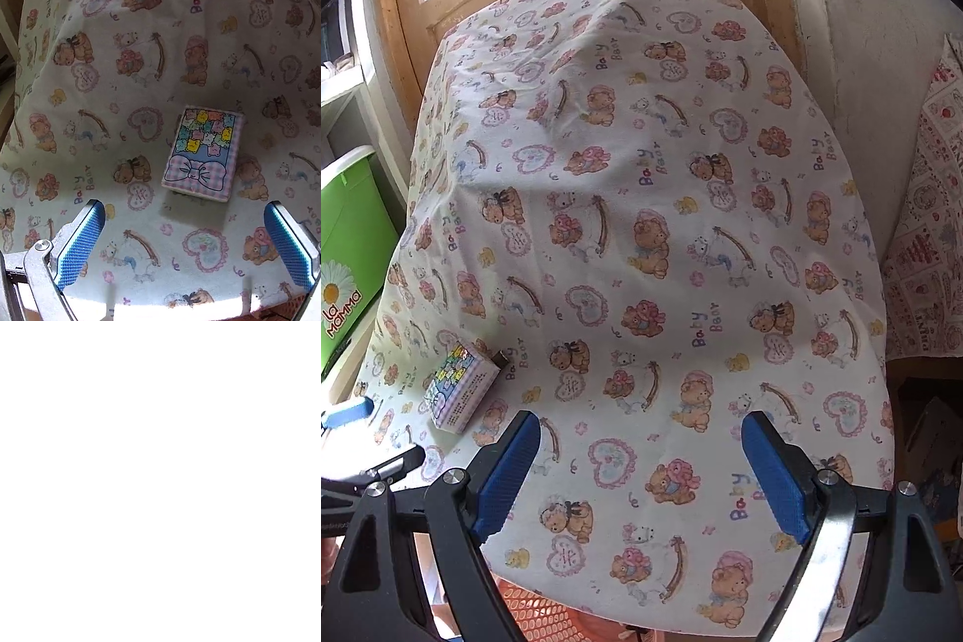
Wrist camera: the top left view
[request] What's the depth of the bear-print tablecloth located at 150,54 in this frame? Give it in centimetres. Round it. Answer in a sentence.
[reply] The distance from the camera to the bear-print tablecloth located at 150,54 is 16cm.
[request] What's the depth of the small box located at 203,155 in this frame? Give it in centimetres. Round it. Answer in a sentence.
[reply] The distance from the camera to the small box located at 203,155 is 15cm.
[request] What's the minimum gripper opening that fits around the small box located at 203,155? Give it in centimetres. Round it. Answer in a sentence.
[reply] A grasp on the small box located at 203,155 requires a jaw opening of about 5cm.
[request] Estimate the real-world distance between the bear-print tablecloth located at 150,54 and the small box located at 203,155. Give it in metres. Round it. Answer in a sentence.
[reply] distance from the bear-print tablecloth located at 150,54 to the small box located at 203,155 is roughly 0.09m
